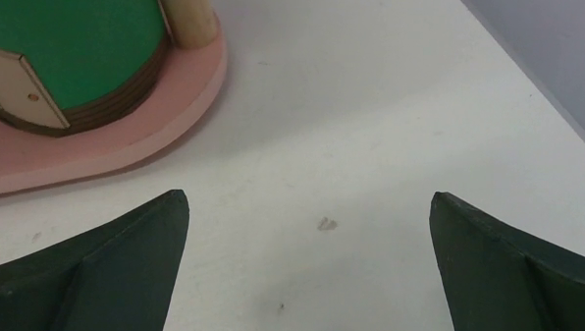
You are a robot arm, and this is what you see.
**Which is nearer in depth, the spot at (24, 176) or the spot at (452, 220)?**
the spot at (452, 220)

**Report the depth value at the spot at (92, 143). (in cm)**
25.6 cm

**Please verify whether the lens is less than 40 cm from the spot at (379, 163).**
yep

